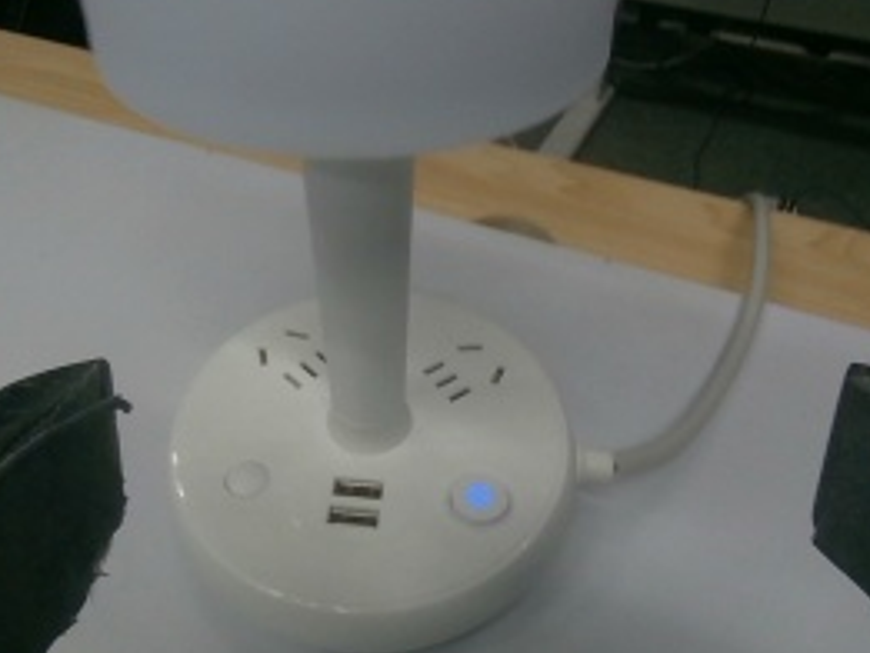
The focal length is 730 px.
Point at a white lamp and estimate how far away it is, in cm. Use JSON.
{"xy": [375, 451], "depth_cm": 20.3}
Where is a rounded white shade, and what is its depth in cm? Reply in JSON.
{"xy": [371, 54], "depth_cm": 9.4}
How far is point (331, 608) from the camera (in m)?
0.17
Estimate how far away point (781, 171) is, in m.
1.54
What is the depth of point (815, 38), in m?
1.63
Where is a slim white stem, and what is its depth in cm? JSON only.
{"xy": [355, 191], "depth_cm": 14.3}
